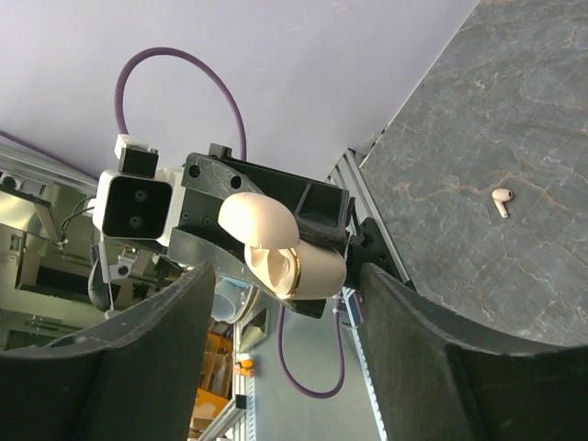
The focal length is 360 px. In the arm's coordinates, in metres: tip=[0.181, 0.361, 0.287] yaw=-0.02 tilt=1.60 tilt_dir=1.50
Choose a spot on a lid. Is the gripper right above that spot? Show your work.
Lid: at (254, 218)
Where the gripper would land: (287, 271)
Offset right in the picture ≈ 0.016 m (as if seen from straight overhead; perspective puts the point's pixel left of the landing spot)
Offset up in the picture ≈ 0.007 m
Picture right, in the arm's axes = (cos(yaw), sin(yaw)) = (cos(-0.02), sin(-0.02)) = (1.000, -0.020)
Picture up, in the arm's axes = (-sin(yaw), cos(yaw)) = (0.020, 1.000)
Move = offset right · picture right + offset up · picture up = 0.016 · (1.000, -0.020) + 0.007 · (0.020, 1.000) = (0.016, 0.007) m
Goal = tip + move = (0.181, 0.361) + (0.016, 0.007) = (0.197, 0.368) m
Length of the move = √(0.016² + 0.007²) = 0.017 m
Lined up (within 0.02 m)? 0.017 < 0.02, so yes
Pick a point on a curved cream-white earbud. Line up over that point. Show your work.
Curved cream-white earbud: at (501, 195)
Where the gripper would land: (287, 271)
Offset right in the picture ≈ 0.002 m
Offset up in the picture ≈ 0.192 m
Picture right, in the arm's axes = (cos(yaw), sin(yaw)) = (cos(-0.02), sin(-0.02)) = (1.000, -0.020)
Picture up, in the arm's axes = (-sin(yaw), cos(yaw)) = (0.020, 1.000)
Move = offset right · picture right + offset up · picture up = 0.002 · (1.000, -0.020) + 0.192 · (0.020, 1.000) = (0.006, 0.192) m
Goal = tip + move = (0.181, 0.361) + (0.006, 0.192) = (0.187, 0.553) m
Length of the move = √(0.006² + 0.192²) = 0.192 m
Lined up to begin with (within 0.02 m)? 0.192 ≥ 0.02, so no
